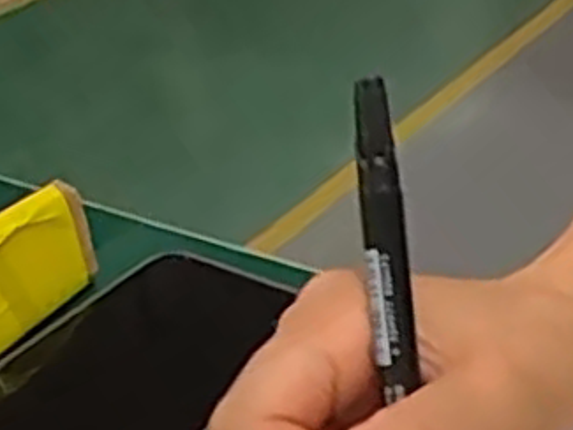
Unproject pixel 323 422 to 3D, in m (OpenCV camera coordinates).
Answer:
(0.008, 0.045, 0.231)

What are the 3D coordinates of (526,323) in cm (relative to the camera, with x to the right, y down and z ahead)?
(5.4, 2.5, 24.7)

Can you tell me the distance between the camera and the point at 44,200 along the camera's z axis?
35.3 centimetres

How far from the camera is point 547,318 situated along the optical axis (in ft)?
0.826

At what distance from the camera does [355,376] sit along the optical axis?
0.235m

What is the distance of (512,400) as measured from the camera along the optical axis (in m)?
0.228

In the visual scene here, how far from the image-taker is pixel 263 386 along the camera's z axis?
0.226 m

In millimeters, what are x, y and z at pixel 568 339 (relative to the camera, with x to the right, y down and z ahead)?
(65, 29, 251)

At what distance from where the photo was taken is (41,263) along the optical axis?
35.0 centimetres

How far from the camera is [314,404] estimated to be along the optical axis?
9.05 inches

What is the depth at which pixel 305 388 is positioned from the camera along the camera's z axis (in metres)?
0.230

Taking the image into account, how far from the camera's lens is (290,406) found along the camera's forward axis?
0.227m
